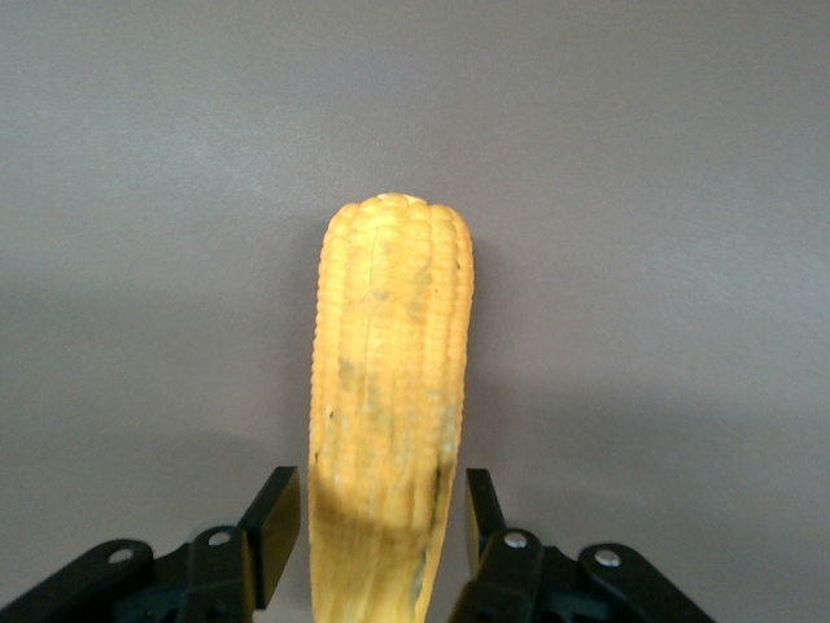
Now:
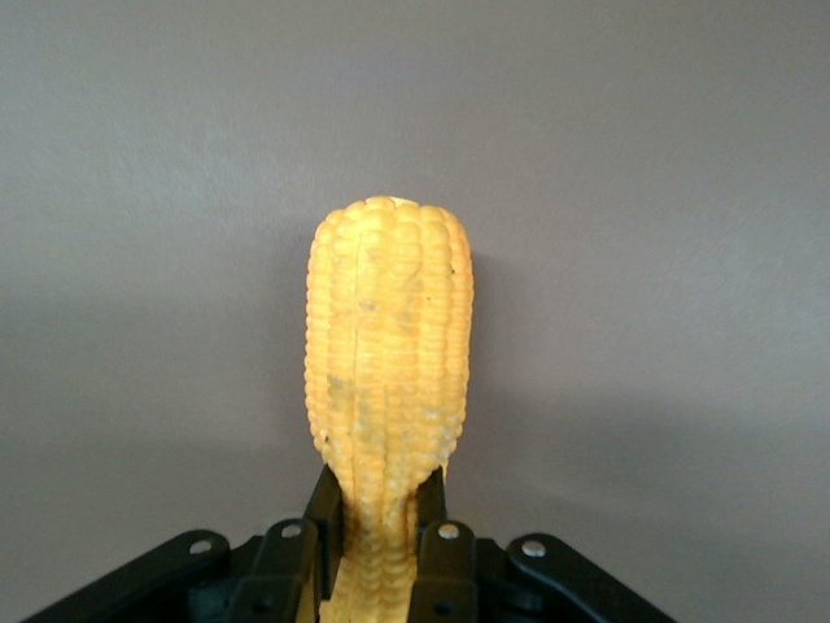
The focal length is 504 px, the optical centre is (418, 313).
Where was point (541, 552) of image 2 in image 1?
on the gripper
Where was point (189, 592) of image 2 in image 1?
on the gripper
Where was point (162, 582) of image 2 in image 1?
on the gripper
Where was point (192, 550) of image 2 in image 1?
on the gripper
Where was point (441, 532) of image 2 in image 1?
on the gripper
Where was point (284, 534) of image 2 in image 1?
on the gripper
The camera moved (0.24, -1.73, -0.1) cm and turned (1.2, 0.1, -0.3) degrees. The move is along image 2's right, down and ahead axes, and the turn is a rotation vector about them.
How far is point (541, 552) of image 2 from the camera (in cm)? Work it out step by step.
Match in image 1: it moves with the camera, so can't triangulate
Estimated depth: about 10.7 cm
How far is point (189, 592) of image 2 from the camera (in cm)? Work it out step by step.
Match in image 1: it moves with the camera, so can't triangulate
Estimated depth: about 10.0 cm
